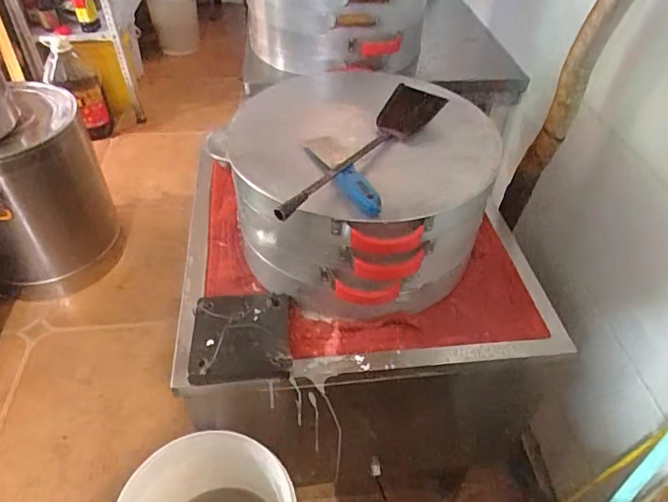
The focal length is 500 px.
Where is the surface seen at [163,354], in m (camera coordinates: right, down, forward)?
(-0.559, 0.339, 1.651)

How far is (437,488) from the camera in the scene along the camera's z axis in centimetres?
132.2

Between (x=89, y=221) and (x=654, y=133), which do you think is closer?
(x=654, y=133)

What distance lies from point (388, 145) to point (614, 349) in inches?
29.06

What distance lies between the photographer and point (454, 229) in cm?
77.2

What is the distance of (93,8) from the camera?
7.533 ft

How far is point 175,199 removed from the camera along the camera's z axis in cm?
211.3

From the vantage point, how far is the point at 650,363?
3.608 feet

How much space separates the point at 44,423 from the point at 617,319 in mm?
1537

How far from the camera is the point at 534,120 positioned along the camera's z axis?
1.419m

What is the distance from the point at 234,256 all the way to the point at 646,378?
3.052ft

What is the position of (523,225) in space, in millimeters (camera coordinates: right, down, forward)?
(433, -57, 1149)

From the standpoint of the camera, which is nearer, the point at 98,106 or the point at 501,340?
the point at 501,340

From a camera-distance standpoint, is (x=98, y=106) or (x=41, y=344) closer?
(x=41, y=344)

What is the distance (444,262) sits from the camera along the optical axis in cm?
82.0

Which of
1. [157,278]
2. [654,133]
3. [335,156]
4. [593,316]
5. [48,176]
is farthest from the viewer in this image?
[157,278]

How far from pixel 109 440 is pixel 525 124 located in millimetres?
1469

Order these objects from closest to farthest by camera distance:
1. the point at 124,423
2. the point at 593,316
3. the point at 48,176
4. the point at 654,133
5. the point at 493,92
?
the point at 654,133 < the point at 593,316 < the point at 493,92 < the point at 124,423 < the point at 48,176

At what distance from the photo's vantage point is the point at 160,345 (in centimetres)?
167.6

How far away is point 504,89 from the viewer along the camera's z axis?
4.343 feet

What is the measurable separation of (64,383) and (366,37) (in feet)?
4.365

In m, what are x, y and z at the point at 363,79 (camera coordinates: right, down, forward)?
(0.057, -0.335, 0.985)

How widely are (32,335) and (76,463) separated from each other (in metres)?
0.512
